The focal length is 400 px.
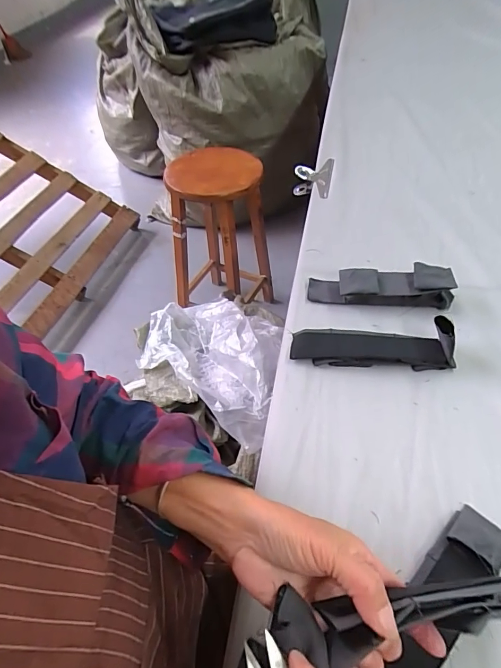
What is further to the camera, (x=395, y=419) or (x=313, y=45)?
(x=313, y=45)

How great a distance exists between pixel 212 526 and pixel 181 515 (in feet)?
0.095

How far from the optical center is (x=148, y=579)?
13.31 inches

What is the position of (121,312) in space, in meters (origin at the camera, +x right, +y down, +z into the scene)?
(-0.551, -0.092, 1.699)

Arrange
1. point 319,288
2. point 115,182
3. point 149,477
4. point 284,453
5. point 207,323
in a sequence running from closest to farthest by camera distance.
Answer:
point 149,477
point 284,453
point 319,288
point 207,323
point 115,182

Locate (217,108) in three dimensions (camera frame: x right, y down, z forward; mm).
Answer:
(-128, -870, 1534)

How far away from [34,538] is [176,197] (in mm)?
1049

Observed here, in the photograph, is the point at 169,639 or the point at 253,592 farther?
the point at 169,639

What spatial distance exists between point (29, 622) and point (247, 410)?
0.618 metres

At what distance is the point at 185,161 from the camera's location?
47.02 inches

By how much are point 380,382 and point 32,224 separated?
1.940 metres

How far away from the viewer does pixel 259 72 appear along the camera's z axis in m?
1.571

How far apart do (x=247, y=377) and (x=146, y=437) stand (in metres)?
0.534

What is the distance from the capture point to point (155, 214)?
2042 mm

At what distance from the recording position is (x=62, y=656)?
0.652ft

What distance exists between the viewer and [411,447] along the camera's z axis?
1.388 feet

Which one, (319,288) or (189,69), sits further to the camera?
(189,69)

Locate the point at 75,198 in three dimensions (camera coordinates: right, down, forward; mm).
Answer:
(-842, -651, 1912)

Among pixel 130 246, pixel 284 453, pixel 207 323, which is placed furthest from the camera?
pixel 130 246

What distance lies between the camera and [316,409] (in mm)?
455

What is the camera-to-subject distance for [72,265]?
1.651m

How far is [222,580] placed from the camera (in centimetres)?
41.3

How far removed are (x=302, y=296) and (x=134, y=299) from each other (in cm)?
128.2
